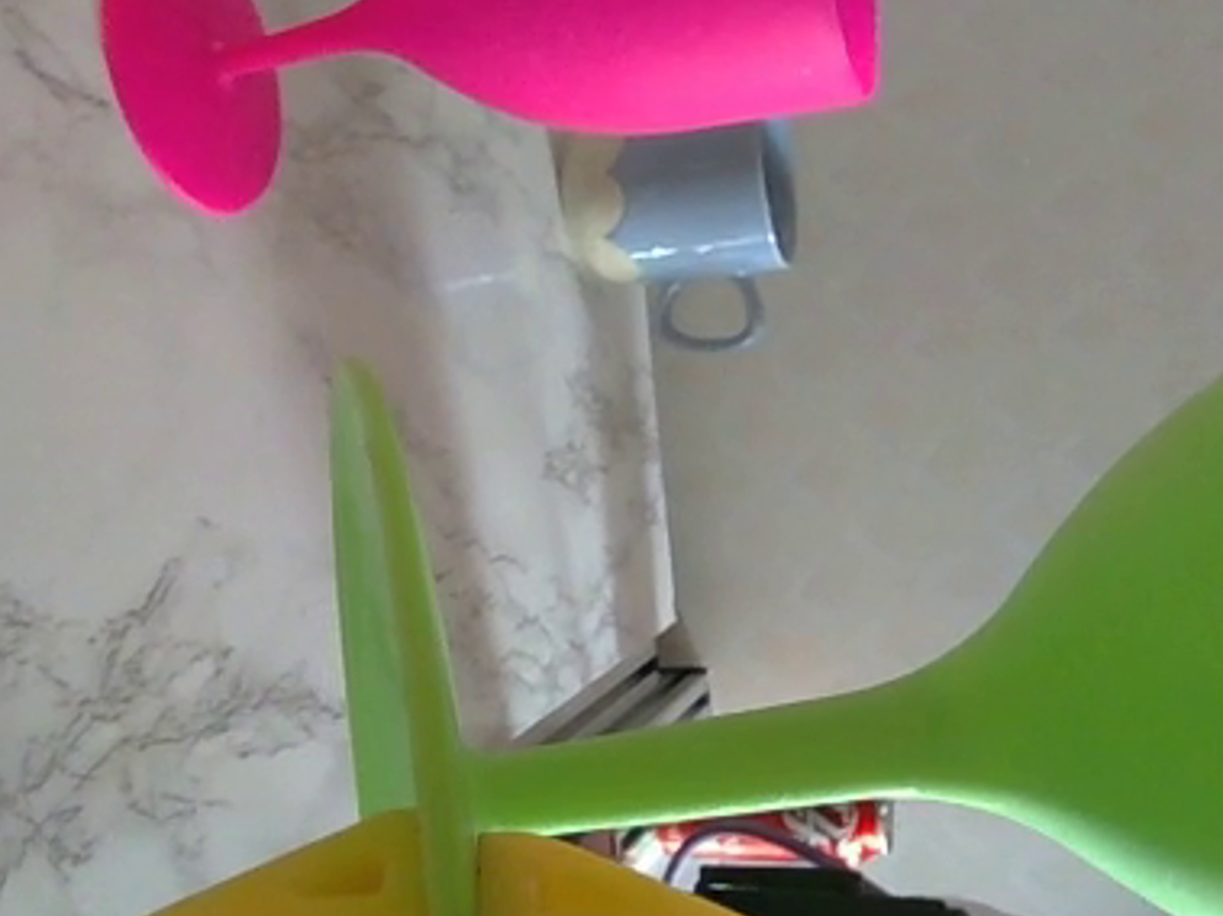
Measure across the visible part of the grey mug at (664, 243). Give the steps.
True span: about 10.7 cm
Edge pixels: (576, 252), (795, 232)
Span in pixels = sqrt((795 - 576)^2 + (252 - 232)^2) = 220 px
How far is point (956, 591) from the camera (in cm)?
70.5
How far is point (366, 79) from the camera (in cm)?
41.8
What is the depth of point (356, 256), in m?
0.41
